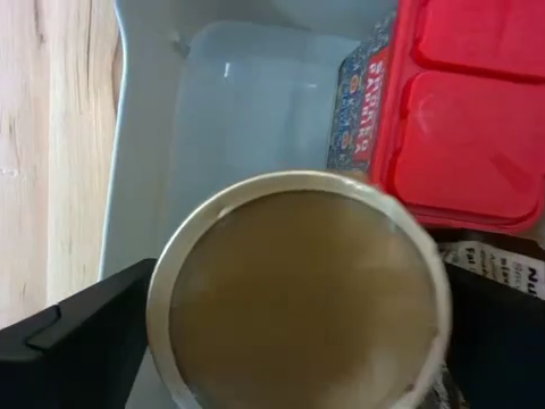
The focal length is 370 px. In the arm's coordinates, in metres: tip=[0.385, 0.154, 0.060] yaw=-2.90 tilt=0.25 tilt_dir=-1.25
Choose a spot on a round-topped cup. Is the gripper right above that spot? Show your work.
Round-topped cup: at (298, 297)
Spot straight below the gripper: (289, 272)
Error right in the image ≈ 0.000 m
Error up in the image ≈ 0.003 m
Image right, in the arm's axes = (cos(yaw), sin(yaw)) = (cos(-2.90), sin(-2.90)) = (-0.971, -0.239)
Image up, in the arm's axes = (-sin(yaw), cos(yaw)) = (0.239, -0.971)
Move = error right × image right + error up × image up = 0.000 × (-0.971, -0.239) + 0.003 × (0.239, -0.971) = (0.001, -0.003) m
Goal = tip + move = (0.385, 0.154) + (0.001, -0.003) = (0.386, 0.151) m
Distance to move = √(0.001² + (-0.003)²) = 0.003 m
Lined up (within 0.02 m)? 0.003 < 0.02, so yes
